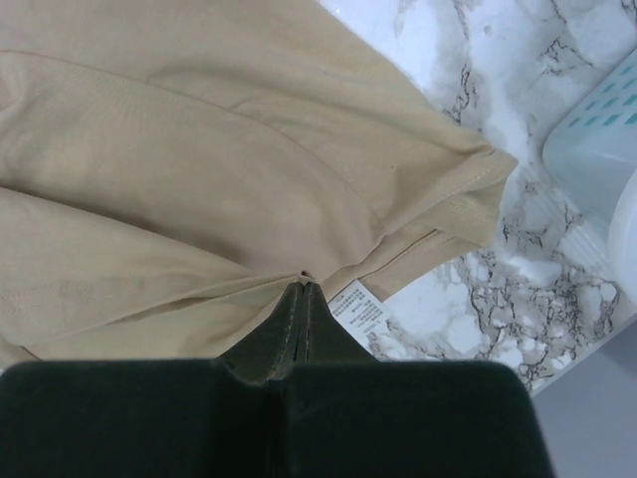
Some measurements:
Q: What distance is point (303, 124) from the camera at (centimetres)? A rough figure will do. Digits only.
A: 19
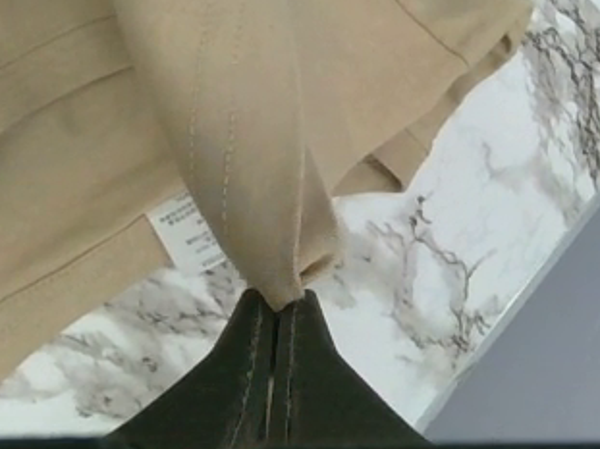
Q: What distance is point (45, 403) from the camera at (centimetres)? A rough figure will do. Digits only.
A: 28
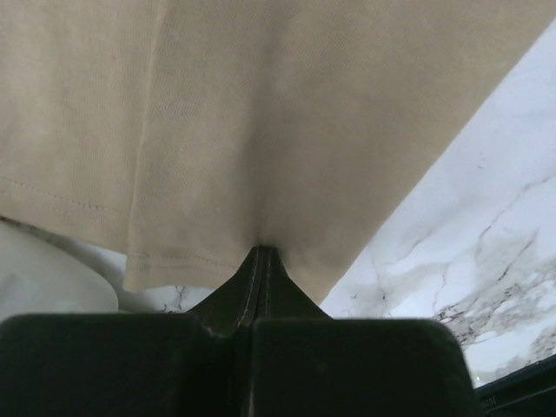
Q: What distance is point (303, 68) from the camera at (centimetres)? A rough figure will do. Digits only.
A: 10
